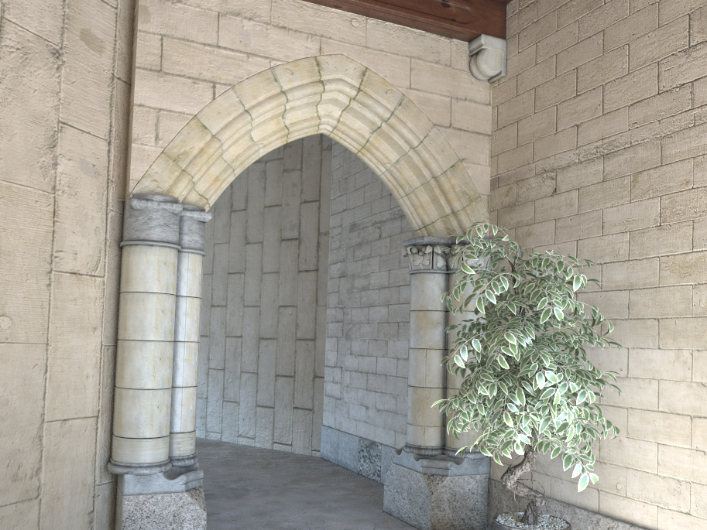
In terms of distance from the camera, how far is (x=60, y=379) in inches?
121

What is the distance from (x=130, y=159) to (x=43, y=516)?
1.71 metres

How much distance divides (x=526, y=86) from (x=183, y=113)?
194cm

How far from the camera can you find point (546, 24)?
12.9 feet

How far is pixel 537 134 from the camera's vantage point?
3899mm

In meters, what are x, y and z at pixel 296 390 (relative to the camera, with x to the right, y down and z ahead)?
(-0.55, 1.21, 6.57)

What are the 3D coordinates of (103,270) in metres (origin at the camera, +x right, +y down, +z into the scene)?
(-1.23, 0.03, 3.35)

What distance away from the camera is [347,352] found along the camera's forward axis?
19.6ft

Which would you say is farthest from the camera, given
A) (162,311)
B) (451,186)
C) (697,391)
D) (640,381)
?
(451,186)

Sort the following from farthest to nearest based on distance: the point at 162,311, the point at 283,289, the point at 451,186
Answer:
the point at 283,289, the point at 451,186, the point at 162,311

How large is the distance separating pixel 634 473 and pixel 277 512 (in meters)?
2.17

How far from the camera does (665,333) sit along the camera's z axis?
9.84ft

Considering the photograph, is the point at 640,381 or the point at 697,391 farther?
the point at 640,381

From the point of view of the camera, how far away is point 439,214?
425 centimetres

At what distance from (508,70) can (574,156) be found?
86 centimetres

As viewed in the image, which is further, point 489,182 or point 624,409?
point 489,182

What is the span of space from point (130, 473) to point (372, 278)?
114 inches

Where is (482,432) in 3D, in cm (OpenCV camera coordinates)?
(76, 99, 402)

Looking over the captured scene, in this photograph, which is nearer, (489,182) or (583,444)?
(583,444)

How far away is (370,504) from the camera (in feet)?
14.8

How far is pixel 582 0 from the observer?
3.67m

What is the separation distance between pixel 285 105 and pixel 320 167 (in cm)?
289

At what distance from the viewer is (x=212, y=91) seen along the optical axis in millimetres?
3568
